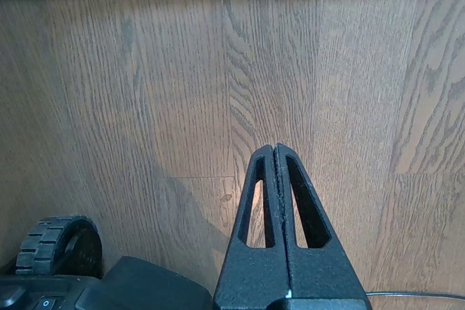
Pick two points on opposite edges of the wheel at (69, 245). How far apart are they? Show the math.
True size: about 12.0 cm
Edge pixels: (21, 244), (101, 246)
Size in the image = sqrt((101 - 21)^2 + (246 - 244)^2) = 80 px
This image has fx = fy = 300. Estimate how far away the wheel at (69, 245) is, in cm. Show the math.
Depth = focal length * true size / size in the image = 300 * 12.0 / 80 = 45.0 cm
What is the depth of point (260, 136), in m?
0.457
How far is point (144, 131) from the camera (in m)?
0.463
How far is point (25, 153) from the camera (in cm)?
48.5
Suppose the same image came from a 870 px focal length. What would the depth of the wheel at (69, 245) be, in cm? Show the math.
Depth = focal length * true size / size in the image = 870 * 12.0 / 80 = 130.5 cm
